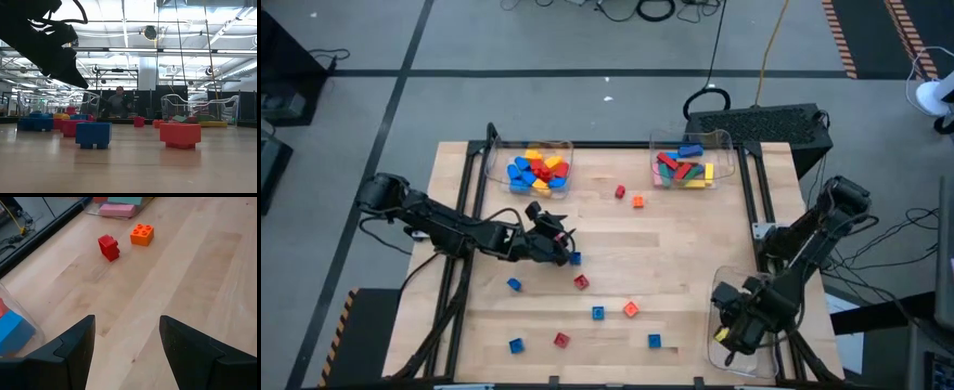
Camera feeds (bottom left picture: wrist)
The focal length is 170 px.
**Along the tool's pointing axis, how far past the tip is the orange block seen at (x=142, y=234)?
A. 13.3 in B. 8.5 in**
B

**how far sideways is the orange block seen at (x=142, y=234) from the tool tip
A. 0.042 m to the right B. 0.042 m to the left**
A

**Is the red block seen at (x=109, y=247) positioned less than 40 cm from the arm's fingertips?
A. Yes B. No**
A

